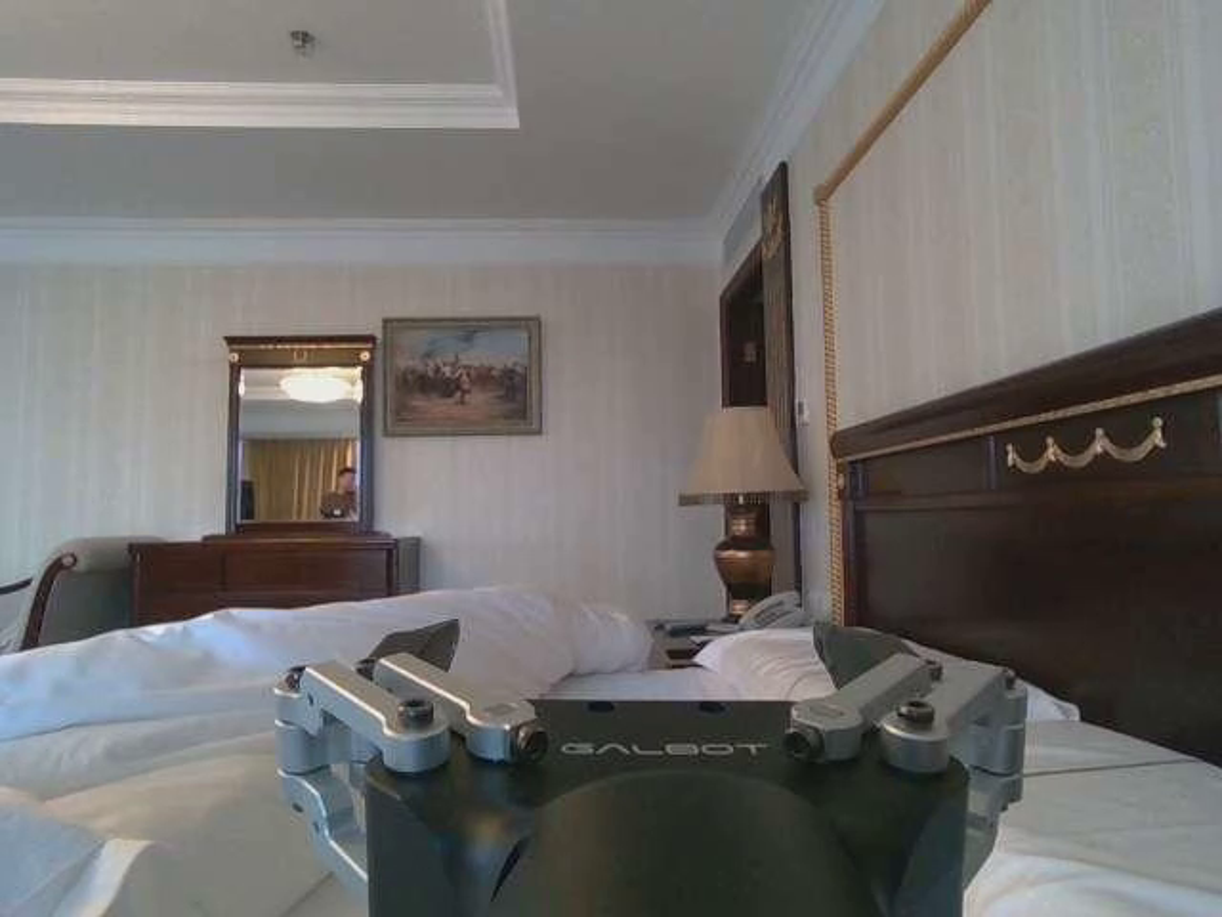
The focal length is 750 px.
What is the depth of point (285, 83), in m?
2.66
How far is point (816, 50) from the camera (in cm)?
221.8
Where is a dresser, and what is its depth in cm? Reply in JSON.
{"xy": [184, 581], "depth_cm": 305.6}
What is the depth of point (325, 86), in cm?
267.5
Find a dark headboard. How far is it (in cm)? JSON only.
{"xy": [1075, 577], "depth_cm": 108.5}
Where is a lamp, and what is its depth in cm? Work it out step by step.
Pixel: (739, 467)
Edge pixels: (708, 419), (773, 566)
Size in the image = √((773 - 708)² + (566 - 419)²) = 161 px
Physical size ≈ 51.4 cm
Depth = focal length · physical size / size in the image = 750 · 51.4 / 161 = 239.4 cm
